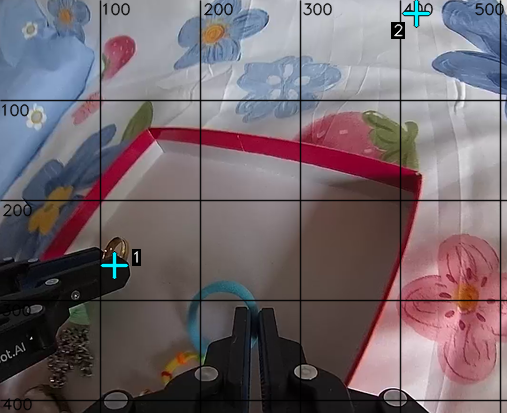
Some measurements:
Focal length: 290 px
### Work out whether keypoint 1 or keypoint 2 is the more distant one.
keypoint 2

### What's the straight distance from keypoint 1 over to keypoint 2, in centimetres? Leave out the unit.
39.2

